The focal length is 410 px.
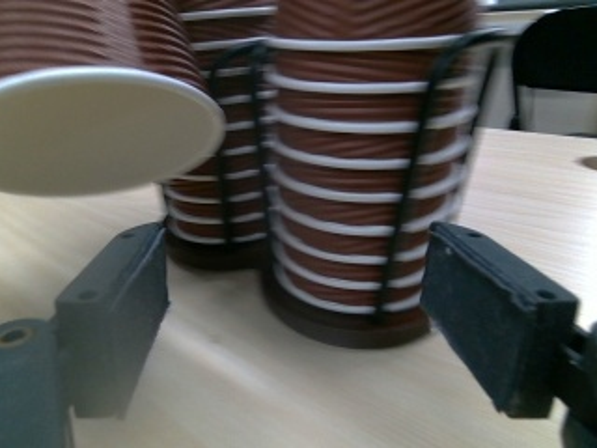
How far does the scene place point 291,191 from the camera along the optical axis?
0.18 meters

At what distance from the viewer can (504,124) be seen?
1490mm

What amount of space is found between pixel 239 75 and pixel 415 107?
0.330ft

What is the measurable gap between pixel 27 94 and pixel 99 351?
7.6 cm

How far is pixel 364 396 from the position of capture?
170mm

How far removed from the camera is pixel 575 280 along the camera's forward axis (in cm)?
24.0

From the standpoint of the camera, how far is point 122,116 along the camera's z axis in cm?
12.1

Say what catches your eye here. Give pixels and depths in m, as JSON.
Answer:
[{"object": "stacks", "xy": [359, 187], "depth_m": 0.166}, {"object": "held cup", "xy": [69, 122], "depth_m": 0.115}]

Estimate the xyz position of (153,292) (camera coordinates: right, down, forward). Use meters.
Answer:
(-0.032, 0.015, 0.087)

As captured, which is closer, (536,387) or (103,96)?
(536,387)

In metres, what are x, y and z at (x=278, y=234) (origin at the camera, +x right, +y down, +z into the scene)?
(-0.010, 0.005, 0.206)

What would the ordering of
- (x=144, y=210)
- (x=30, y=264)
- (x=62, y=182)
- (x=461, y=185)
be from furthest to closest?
1. (x=144, y=210)
2. (x=30, y=264)
3. (x=461, y=185)
4. (x=62, y=182)

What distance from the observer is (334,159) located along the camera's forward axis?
0.16m

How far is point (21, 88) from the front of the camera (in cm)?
9.7

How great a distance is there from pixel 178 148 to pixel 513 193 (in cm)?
29.3

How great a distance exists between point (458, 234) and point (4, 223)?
36.1cm

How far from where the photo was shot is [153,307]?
0.09 metres

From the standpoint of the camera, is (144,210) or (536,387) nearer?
(536,387)
